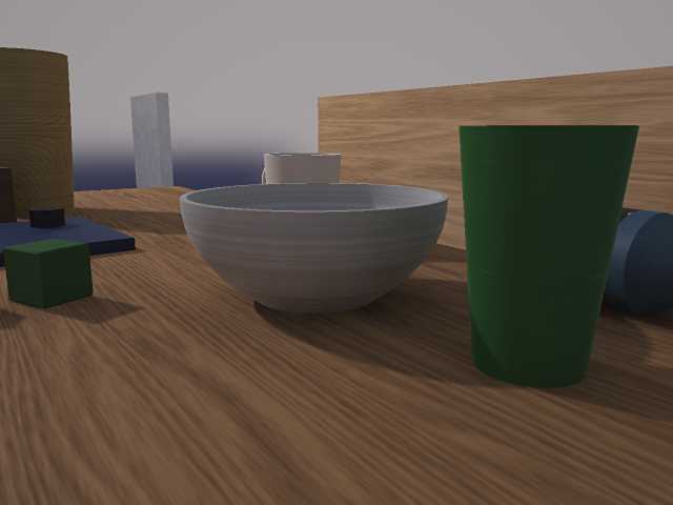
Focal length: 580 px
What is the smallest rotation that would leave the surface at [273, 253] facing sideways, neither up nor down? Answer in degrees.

21 degrees

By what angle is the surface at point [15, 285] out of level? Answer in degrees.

90 degrees

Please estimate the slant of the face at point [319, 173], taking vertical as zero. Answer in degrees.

3 degrees

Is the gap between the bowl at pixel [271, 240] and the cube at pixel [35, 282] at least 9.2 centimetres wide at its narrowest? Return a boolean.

false

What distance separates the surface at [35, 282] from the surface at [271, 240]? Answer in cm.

15.5 centimetres

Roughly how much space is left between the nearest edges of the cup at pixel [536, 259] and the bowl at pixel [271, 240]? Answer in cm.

3.7 centimetres

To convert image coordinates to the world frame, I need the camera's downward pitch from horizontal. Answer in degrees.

12 degrees

